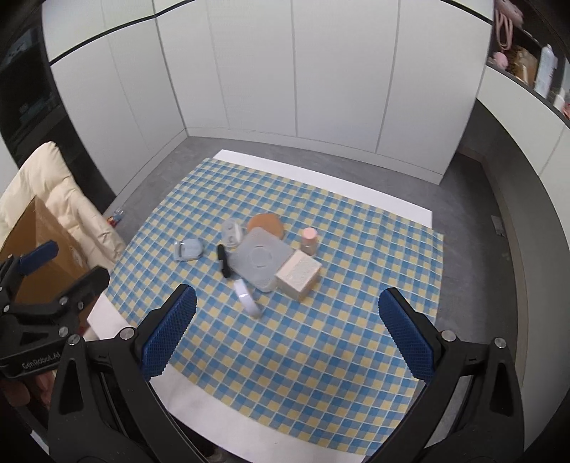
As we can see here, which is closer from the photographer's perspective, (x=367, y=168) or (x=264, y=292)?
(x=264, y=292)

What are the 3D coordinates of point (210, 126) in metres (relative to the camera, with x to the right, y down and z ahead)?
(-0.531, -0.697, 1.378)

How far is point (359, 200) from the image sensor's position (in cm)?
42.8

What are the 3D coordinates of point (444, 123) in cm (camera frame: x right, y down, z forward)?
(78.2, -50.4, 78.8)

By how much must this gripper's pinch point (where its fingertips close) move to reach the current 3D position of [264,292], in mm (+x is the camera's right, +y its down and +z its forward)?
(-34, 67, 195)

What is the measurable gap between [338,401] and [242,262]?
0.819 feet

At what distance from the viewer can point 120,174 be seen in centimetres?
104.4

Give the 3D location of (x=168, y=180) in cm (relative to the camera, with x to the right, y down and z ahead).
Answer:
(-73.7, -28.2, 121.6)

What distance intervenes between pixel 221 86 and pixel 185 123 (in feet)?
1.707

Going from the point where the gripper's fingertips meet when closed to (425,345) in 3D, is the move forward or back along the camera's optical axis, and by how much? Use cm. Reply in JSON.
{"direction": "back", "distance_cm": 7.0}

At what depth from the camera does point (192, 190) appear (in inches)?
18.45

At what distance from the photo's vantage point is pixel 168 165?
1.312 m

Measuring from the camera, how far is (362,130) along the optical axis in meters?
1.044

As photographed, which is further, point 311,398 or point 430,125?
point 430,125

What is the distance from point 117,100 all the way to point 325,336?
1442 millimetres

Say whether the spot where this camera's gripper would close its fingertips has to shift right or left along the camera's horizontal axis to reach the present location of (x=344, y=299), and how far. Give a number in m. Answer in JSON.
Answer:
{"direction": "right", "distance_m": 0.087}

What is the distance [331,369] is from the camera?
24.9cm

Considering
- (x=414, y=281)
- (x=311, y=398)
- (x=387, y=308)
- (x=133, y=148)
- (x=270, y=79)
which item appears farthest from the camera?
(x=133, y=148)

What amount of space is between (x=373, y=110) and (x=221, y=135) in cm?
102.2

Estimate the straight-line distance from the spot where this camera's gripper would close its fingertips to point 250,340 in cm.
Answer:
20.5

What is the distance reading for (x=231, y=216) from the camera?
416 mm

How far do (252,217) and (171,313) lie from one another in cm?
32.2

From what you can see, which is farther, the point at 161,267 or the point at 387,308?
the point at 161,267

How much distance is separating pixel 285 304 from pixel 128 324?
11.27 inches

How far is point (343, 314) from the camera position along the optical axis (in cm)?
29.7

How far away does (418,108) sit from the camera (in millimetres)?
806

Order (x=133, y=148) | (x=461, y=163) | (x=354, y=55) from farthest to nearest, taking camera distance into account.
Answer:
(x=461, y=163) > (x=133, y=148) > (x=354, y=55)
